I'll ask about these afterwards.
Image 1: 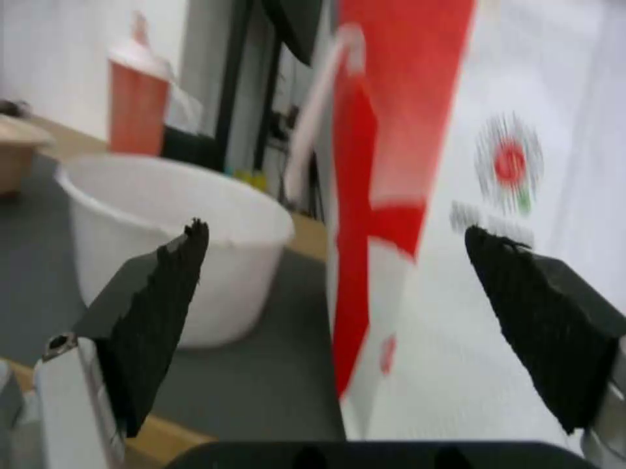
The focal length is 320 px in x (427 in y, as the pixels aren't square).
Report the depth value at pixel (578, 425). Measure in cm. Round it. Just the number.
8
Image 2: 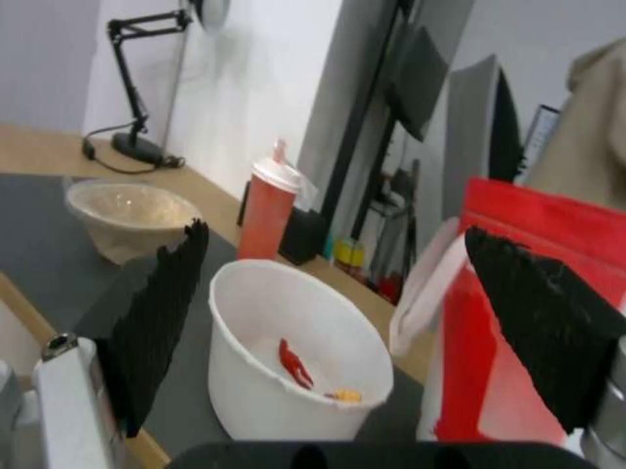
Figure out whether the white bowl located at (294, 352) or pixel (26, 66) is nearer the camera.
white bowl located at (294, 352)
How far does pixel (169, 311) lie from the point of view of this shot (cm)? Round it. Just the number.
10
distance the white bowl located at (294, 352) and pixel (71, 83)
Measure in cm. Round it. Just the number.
128
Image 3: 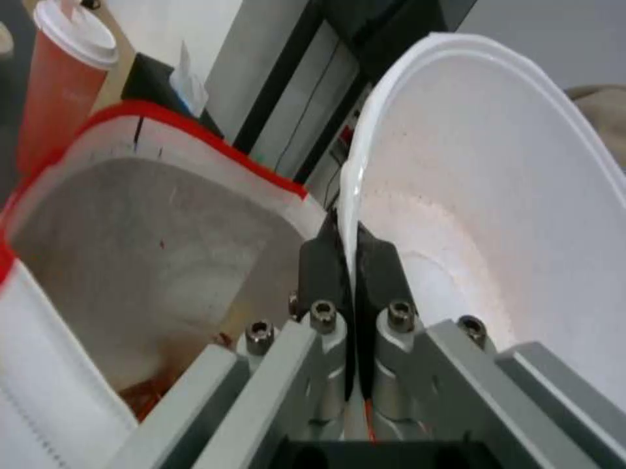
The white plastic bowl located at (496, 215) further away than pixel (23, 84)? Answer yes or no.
No
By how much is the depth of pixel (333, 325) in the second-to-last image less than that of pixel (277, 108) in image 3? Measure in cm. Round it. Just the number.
64
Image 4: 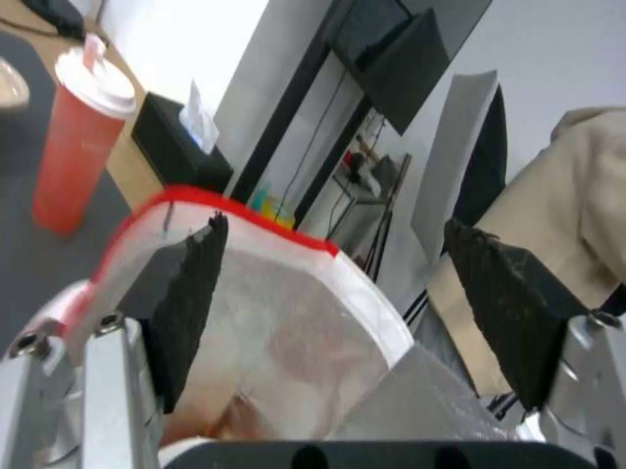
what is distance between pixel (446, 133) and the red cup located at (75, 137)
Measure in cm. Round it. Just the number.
162
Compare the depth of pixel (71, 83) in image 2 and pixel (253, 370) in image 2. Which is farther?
pixel (71, 83) in image 2
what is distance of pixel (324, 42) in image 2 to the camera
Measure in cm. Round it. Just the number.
91
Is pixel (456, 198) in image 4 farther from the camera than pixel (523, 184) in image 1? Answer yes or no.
Yes
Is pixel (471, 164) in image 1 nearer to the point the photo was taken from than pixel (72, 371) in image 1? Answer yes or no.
No
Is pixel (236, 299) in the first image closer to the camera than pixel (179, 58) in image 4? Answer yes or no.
Yes
